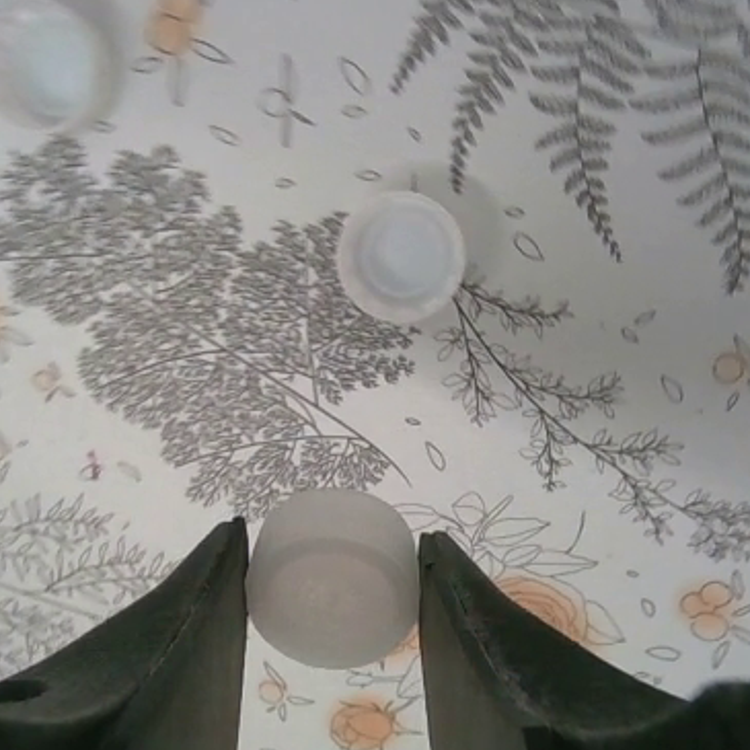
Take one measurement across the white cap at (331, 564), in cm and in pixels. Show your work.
True size ≈ 3.2 cm
Edges: (331, 490), (331, 668)
Size in pixels = 668 - 490 = 178 px
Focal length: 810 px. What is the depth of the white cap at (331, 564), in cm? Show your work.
Distance from the camera = focal length · true size / size in pixels = 810 · 3.2 / 178 = 14.6 cm
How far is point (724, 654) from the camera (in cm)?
22.3
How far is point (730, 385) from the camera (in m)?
0.20
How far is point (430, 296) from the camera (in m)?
0.20
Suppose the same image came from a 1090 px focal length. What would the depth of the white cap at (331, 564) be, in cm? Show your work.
Distance from the camera = focal length · true size / size in pixels = 1090 · 3.2 / 178 = 19.6 cm
